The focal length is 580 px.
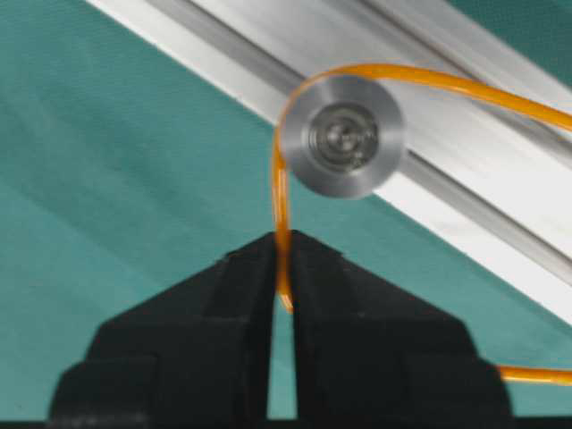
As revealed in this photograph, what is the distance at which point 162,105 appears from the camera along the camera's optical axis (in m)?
0.210

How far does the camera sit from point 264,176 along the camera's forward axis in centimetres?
21.5

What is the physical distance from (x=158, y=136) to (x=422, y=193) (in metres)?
0.097

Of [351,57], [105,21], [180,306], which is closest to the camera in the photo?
[180,306]

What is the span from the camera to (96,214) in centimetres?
22.7

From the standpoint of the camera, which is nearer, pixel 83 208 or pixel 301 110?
pixel 301 110

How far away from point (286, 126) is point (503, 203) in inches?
3.10

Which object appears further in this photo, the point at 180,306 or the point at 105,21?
the point at 105,21

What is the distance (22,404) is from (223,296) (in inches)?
8.37

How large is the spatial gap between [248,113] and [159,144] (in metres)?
0.036

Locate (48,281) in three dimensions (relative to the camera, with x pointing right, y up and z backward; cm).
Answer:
(-9.7, -2.5, -24.1)

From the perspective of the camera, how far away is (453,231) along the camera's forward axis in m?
0.185

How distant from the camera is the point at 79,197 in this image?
0.740ft

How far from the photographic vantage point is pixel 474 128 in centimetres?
17.4

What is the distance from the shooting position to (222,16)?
0.574ft

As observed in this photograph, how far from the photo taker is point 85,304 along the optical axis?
243 mm

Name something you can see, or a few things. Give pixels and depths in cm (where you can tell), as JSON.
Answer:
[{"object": "orange rubber", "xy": [279, 192]}, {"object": "round shaft", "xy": [340, 136], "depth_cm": 14.4}]

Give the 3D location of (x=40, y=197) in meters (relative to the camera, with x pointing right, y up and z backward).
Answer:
(-0.095, 0.010, -0.228)
